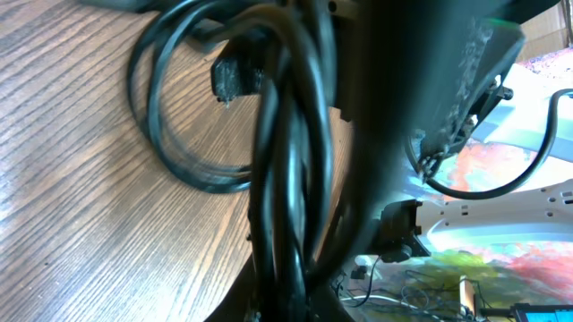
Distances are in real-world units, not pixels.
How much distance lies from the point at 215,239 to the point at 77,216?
149mm

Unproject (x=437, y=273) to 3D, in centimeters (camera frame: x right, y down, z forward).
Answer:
(76.6, 57.2, 147.5)

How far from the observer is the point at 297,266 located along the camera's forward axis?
0.241ft

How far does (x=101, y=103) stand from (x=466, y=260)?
1556 millimetres

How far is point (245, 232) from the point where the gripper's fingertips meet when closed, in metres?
0.31

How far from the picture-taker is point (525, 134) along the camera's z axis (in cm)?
25.9

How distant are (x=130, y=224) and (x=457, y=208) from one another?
1.340ft

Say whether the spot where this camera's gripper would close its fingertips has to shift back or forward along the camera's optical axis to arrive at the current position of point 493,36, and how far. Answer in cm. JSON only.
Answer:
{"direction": "forward", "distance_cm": 2.9}

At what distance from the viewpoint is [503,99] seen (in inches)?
9.11

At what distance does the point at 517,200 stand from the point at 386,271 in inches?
58.24

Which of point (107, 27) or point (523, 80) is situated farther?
point (107, 27)

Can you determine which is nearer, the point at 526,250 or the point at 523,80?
the point at 523,80

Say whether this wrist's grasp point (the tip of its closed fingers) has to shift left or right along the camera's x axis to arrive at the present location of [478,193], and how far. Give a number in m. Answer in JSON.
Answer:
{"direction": "right", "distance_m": 0.255}

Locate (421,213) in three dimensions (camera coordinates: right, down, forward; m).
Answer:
(0.201, 0.078, 0.435)

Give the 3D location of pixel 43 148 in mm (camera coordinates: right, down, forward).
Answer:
(-207, -11, 244)

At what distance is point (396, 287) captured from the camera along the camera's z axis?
5.532ft

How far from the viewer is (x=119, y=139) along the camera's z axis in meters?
0.29

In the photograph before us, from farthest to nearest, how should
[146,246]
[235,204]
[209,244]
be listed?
[235,204] → [209,244] → [146,246]

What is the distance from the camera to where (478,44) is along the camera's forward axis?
12.4 cm

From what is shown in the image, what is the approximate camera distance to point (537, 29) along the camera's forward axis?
68.1 cm

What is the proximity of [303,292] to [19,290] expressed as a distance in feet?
0.85

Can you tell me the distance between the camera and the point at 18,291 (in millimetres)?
218

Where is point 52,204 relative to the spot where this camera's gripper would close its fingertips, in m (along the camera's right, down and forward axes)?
(-0.197, 0.002, 0.147)

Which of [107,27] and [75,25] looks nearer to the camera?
[75,25]

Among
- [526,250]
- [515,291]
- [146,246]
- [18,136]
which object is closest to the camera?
[18,136]

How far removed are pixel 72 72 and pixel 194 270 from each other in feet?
0.78

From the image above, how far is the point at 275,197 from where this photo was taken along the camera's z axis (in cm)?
7.4
